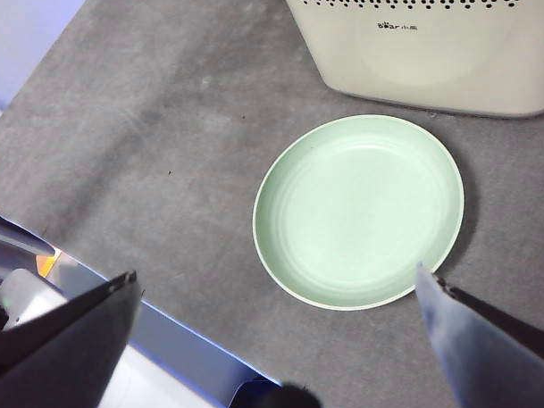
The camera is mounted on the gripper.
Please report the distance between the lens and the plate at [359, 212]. ~38.5 cm.
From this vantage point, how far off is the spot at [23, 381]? ~7.9 cm.
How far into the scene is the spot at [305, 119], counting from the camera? ~46.8 cm.
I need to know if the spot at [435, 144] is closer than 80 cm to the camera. Yes.
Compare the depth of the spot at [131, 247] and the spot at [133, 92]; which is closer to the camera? The spot at [131, 247].
